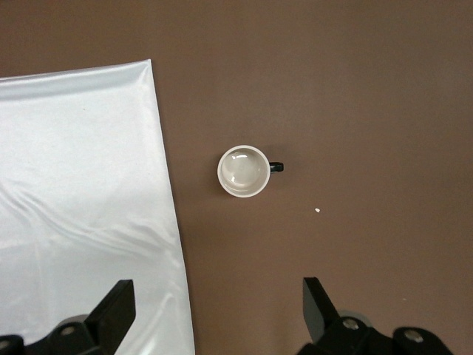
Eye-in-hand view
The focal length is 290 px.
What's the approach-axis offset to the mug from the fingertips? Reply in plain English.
The axial distance from the jaws to the mug is 17 in.

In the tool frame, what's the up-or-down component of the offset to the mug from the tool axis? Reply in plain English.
Seen from the wrist camera, the mug sits off the gripper axis vertically, at 1 in up.

